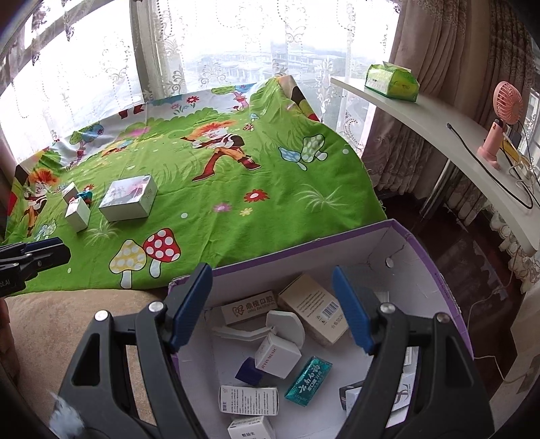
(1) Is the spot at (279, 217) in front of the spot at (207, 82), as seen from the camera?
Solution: Yep.
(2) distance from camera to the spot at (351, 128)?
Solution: 884 mm.
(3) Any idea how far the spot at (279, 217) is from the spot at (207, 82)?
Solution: 600 mm.
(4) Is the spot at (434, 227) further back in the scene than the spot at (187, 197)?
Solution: Yep.
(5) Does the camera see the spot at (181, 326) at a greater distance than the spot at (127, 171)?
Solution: Nope.
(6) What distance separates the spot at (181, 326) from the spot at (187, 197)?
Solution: 262 mm.
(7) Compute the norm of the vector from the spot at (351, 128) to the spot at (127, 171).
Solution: 914 mm.
